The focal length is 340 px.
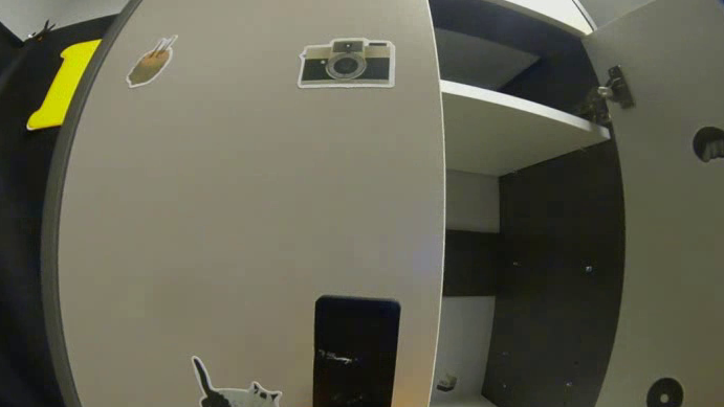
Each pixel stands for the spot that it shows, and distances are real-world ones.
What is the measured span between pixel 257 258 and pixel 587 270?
354mm

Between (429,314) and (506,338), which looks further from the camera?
(506,338)

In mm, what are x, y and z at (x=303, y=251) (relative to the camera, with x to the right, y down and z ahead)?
(-31, 28, 171)

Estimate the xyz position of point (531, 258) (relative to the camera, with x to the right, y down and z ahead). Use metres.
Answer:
(0.248, 0.081, 0.437)

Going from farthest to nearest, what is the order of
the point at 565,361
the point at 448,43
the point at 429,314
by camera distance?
the point at 448,43 > the point at 565,361 > the point at 429,314

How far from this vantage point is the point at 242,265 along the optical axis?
0.557 feet

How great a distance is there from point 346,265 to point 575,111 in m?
0.369

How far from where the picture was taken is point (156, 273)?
6.66 inches

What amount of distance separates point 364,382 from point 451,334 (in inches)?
17.95

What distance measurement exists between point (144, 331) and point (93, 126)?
0.561 ft

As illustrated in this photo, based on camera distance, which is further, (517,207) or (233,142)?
(517,207)

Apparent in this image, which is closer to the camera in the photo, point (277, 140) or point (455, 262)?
point (277, 140)

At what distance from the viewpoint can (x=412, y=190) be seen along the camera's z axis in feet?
0.589

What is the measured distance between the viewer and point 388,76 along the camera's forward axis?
0.789ft

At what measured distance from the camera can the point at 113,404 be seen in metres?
0.145

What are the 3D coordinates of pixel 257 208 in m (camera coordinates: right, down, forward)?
(-0.057, 0.002, 0.176)

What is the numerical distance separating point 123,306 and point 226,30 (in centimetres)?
23.4

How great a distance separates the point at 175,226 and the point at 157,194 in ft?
0.092

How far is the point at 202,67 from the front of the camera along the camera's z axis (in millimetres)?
201

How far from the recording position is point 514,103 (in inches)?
11.43

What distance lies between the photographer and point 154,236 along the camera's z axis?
0.174 m

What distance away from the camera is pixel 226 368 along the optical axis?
0.157 m

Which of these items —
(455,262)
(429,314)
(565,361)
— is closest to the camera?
(429,314)
